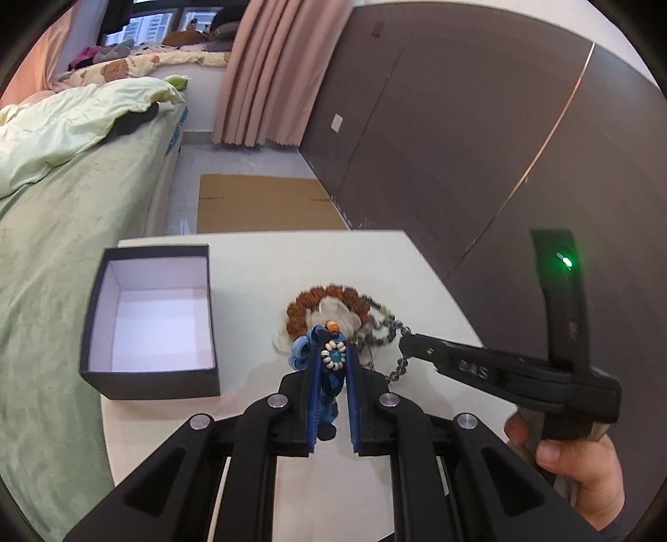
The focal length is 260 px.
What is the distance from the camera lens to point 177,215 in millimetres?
898

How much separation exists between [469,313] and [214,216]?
3.334 feet

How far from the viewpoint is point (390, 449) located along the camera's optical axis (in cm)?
6.3

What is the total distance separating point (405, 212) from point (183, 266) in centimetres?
83.4

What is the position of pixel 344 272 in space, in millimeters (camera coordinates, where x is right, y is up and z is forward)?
(14, 17, 327)

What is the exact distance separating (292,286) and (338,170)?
113.8 centimetres

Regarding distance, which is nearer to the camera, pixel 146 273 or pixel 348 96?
pixel 146 273

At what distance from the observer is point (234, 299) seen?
0.247 m

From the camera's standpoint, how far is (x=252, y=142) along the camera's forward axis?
1.377 meters

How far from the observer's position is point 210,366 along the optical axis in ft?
0.629

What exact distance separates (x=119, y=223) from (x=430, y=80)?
3.306ft

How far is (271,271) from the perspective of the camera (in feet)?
0.941

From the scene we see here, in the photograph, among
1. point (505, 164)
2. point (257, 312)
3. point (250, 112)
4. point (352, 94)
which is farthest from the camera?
point (250, 112)

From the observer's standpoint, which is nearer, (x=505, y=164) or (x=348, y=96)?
(x=505, y=164)

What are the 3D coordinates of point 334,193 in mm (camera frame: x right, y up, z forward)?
(6, 485, 1294)

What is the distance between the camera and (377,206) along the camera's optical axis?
102.4 cm

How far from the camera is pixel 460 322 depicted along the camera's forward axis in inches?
13.26
